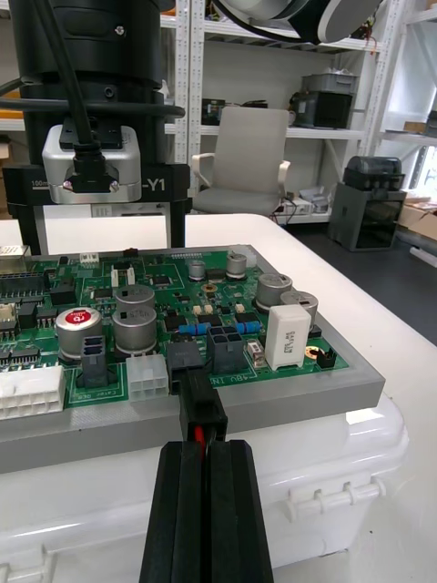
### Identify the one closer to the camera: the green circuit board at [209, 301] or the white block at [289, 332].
the white block

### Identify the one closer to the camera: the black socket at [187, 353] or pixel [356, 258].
the black socket at [187, 353]

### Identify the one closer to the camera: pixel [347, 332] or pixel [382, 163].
pixel [347, 332]

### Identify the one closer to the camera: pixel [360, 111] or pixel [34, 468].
pixel [34, 468]

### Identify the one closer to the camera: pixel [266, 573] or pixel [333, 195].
pixel [266, 573]

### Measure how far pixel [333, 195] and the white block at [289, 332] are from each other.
2.998 m

